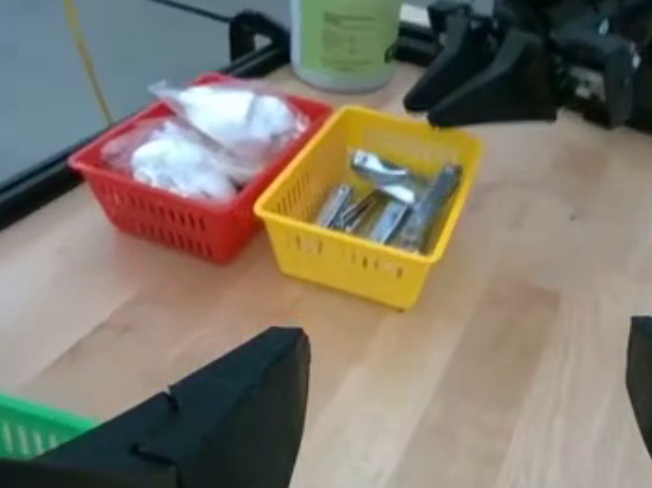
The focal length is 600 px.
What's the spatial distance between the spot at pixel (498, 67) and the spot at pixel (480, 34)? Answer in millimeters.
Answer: 43 mm
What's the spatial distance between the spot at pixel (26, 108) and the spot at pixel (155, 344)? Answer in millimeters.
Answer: 2253 mm
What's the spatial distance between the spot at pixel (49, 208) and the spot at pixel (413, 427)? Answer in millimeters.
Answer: 296 mm
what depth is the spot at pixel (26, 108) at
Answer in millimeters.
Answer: 2307 mm
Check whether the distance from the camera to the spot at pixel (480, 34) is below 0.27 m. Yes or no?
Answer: No
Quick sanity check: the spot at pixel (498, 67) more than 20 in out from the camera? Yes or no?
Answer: No
